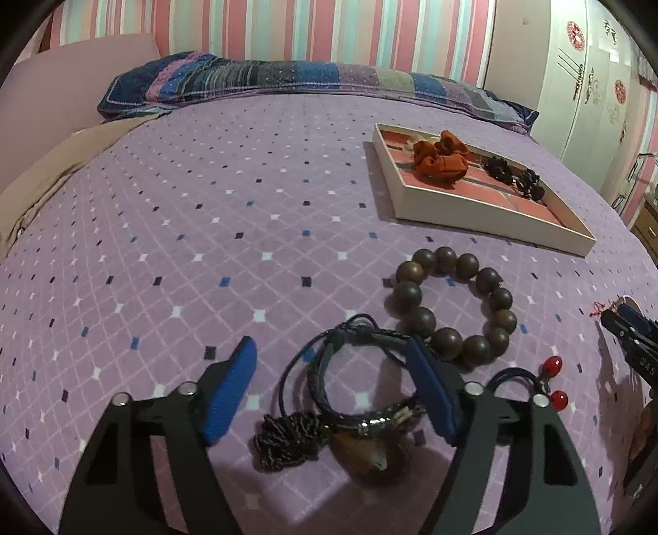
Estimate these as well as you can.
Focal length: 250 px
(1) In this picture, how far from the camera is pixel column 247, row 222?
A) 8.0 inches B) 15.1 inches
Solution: A)
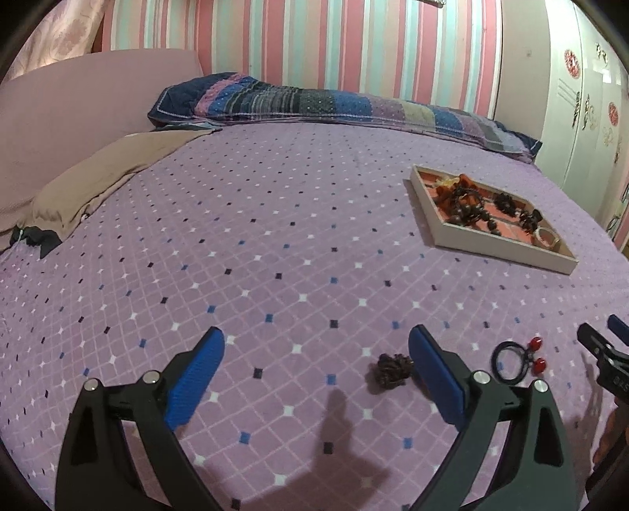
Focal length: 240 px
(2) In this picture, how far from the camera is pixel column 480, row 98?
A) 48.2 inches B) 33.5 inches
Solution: A)
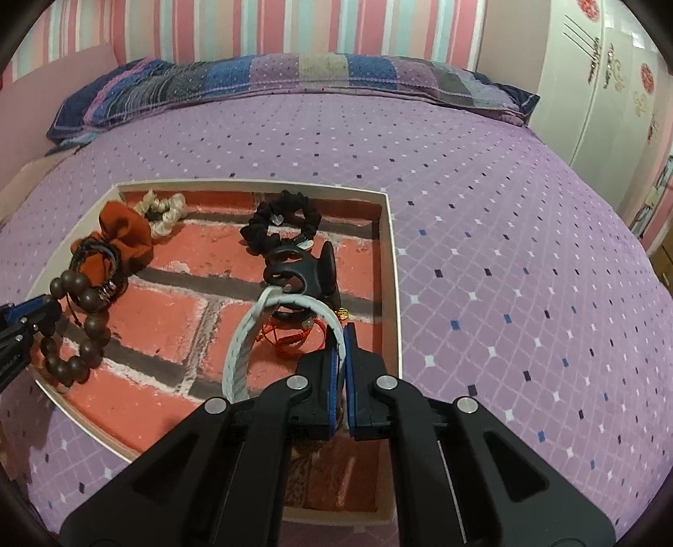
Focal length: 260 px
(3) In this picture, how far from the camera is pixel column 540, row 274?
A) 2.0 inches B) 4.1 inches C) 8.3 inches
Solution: C)
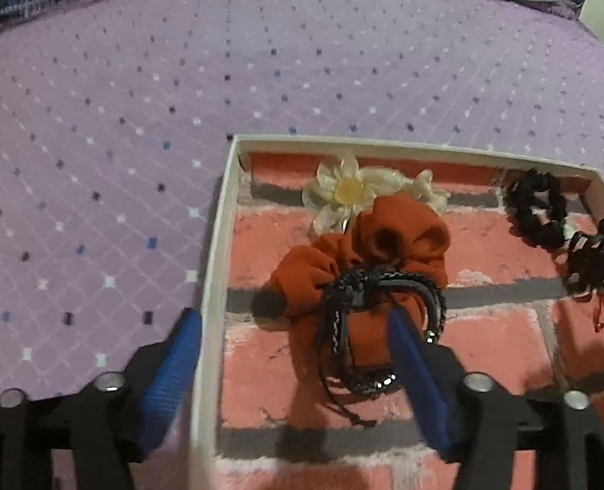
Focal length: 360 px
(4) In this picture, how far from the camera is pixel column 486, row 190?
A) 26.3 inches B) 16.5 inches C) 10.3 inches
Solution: C)
